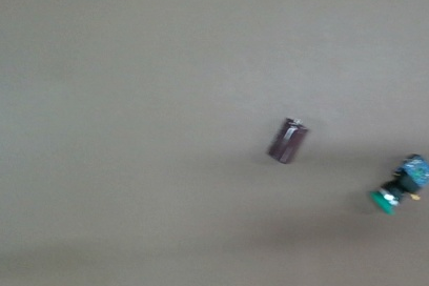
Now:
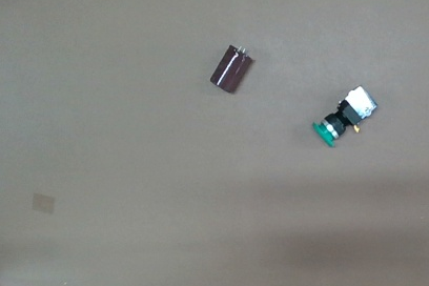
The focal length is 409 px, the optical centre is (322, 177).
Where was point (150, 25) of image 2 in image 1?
[203, 98]
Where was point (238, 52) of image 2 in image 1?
[293, 124]
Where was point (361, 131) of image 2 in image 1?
[417, 198]
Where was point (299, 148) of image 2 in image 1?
[355, 215]
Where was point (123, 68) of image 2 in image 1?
[176, 141]
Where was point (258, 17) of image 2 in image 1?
[312, 87]
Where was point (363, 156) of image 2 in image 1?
[418, 220]
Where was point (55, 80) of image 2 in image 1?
[107, 154]
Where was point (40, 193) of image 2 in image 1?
[94, 266]
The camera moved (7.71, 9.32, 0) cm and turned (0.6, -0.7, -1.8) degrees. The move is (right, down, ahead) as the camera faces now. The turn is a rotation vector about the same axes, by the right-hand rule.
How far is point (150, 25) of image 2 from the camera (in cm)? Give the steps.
Match in image 1: (203, 98)
Lens distortion: small
Without the rotation = (203, 98) rotated by (-0.6, 0.7, 1.8) degrees = (211, 99)
Disparity in y = 99 − 25 = 74 px
Pixels from centre = 99 − 177 = -78 px
Depth = (focal length × move down − pixels from centre × move ahead) / disparity = (409 × 9.32 − (-78) × 0) / 74 = (3811.88 − 0) / 74 = 3811.88 / 74 = 51.5 cm
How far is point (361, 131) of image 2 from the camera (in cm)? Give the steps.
Match in image 1: (417, 198)
Lens distortion: small
Without the rotation = (417, 198) rotated by (-0.6, 0.7, 1.8) degrees = (422, 205)
Disparity in y = 205 − 131 = 74 px
Pixels from centre = 205 − 177 = 28 px
Depth = (focal length × move down − pixels from centre × move ahead) / disparity = (409 × 9.32 − 28 × 0) / 74 = (3811.88 − 0) / 74 = 3811.88 / 74 = 51.5 cm
